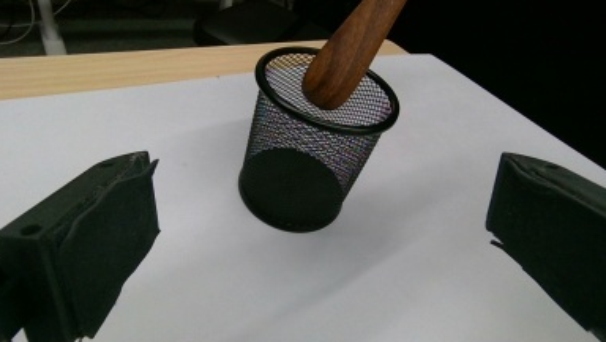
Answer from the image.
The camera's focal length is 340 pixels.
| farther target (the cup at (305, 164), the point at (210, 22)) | point at (210, 22) |
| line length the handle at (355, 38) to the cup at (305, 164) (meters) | 0.076 |
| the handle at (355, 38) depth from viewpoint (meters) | 0.186 |
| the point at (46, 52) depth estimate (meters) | 1.309 |
